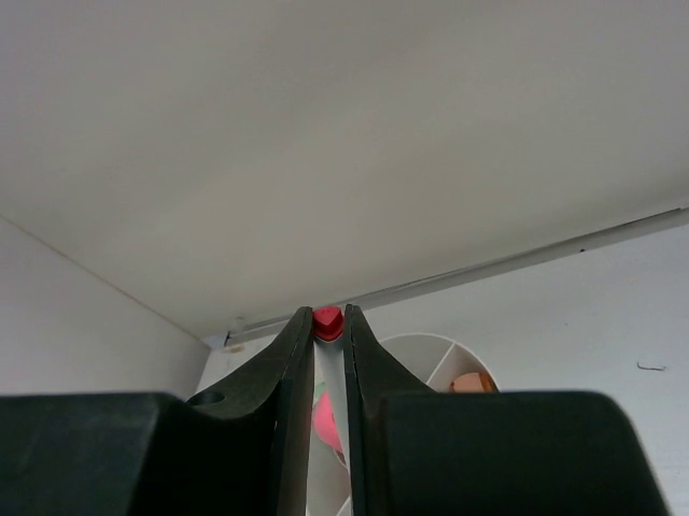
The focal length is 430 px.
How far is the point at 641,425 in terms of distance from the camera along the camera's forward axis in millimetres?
282

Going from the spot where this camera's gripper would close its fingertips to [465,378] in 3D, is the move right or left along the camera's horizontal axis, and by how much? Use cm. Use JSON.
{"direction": "right", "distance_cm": 8.4}

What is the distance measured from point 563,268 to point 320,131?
0.25 m

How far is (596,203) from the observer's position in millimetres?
384

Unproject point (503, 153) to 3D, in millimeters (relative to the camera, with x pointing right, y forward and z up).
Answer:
(132, 356, 91)

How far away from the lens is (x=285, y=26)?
0.978 feet

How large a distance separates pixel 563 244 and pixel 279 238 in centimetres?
29.5

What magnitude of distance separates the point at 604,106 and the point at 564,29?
0.236 ft

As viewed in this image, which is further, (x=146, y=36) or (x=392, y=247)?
(x=392, y=247)

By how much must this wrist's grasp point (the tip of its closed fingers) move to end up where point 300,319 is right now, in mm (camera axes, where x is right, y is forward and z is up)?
(-9, -20, 1)

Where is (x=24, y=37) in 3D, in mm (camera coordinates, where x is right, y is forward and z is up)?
(-250, 326, 174)

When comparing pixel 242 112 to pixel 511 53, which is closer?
pixel 511 53

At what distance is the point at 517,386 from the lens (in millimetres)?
344

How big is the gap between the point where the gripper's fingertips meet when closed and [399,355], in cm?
18.7

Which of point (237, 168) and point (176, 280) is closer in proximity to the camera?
point (237, 168)

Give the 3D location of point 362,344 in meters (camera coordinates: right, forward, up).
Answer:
(0.004, 0.105, -0.021)

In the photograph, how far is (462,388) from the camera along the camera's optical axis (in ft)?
0.92

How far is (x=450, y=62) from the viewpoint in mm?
303

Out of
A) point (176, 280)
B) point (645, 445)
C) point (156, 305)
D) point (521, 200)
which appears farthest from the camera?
point (156, 305)

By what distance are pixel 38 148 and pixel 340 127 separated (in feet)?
1.00

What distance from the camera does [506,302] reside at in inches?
15.74

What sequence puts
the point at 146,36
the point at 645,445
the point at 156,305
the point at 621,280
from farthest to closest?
the point at 156,305
the point at 621,280
the point at 146,36
the point at 645,445

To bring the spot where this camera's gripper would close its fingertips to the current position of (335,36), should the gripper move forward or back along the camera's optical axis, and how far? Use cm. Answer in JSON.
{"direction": "forward", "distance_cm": 15.0}

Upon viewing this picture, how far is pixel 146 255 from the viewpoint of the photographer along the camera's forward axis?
0.53 m

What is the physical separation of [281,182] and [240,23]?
0.14 m

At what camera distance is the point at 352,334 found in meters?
0.11

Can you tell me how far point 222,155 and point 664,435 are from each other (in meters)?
0.40
